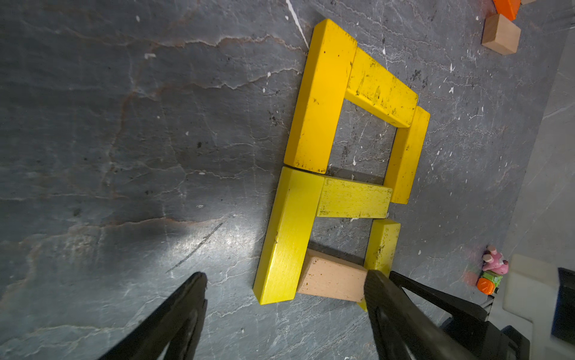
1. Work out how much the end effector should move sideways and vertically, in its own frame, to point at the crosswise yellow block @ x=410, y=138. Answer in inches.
It's 4.7 in to the right and 1.1 in up.
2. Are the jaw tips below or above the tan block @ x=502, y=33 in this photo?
The jaw tips appear below the tan block @ x=502, y=33 in the photo.
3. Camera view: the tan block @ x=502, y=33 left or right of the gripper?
Should be right.
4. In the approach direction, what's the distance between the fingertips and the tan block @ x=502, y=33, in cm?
Close to 24.7 cm.
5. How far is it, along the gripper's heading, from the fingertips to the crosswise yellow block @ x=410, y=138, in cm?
Around 12.5 cm to go.
